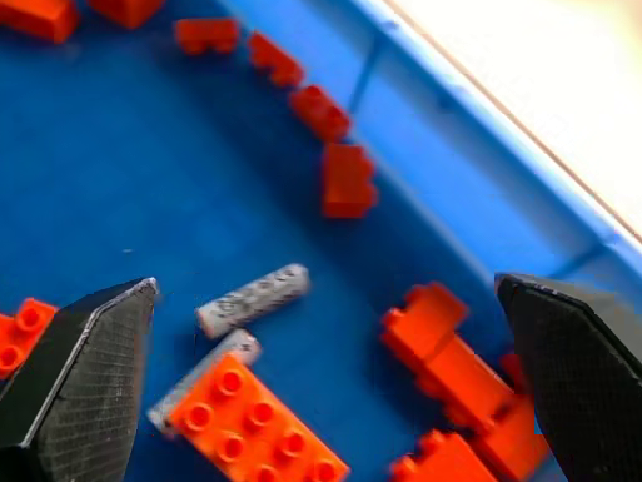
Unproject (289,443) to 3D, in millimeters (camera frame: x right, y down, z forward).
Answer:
(-11, 69, 166)

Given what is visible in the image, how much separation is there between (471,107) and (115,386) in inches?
6.18

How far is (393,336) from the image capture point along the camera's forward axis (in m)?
0.192

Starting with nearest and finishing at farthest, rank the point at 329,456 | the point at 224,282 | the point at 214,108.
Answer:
the point at 329,456
the point at 224,282
the point at 214,108

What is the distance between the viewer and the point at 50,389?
5.8 centimetres

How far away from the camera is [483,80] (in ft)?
0.897

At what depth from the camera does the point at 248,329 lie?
0.196 meters

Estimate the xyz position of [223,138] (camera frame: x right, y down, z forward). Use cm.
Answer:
(-4.6, -4.9, 23.3)

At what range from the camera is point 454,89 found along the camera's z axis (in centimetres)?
18.7

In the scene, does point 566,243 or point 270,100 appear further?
point 270,100

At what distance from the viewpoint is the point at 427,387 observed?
7.55 inches

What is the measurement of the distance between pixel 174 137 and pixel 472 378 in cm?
16.6

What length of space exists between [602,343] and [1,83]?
0.873 feet

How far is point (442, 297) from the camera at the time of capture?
0.659ft

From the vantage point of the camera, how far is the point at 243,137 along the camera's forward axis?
23.5cm

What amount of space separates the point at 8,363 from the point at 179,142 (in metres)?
0.119

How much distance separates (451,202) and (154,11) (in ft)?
0.601

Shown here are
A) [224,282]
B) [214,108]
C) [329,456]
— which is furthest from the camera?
[214,108]

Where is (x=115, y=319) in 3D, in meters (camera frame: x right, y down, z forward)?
(-0.033, 0.013, 0.077)

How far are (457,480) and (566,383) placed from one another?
0.110 metres

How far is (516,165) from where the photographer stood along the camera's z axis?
0.595 feet

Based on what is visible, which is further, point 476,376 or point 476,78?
point 476,78

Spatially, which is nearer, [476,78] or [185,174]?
[185,174]
